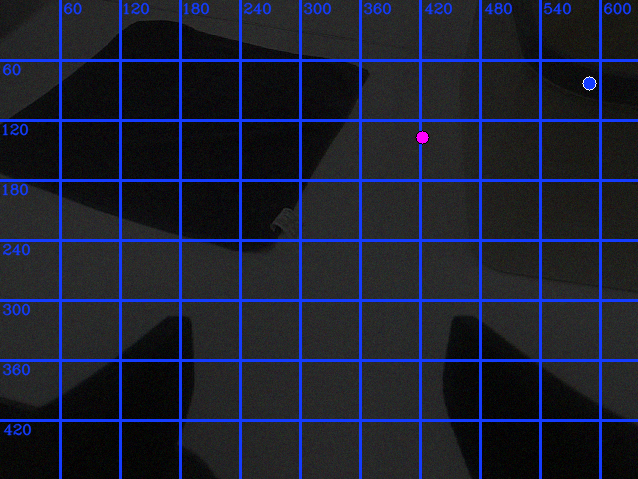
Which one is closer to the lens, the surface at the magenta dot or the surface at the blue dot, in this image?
surface at the blue dot
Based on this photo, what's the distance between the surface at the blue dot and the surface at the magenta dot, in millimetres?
276
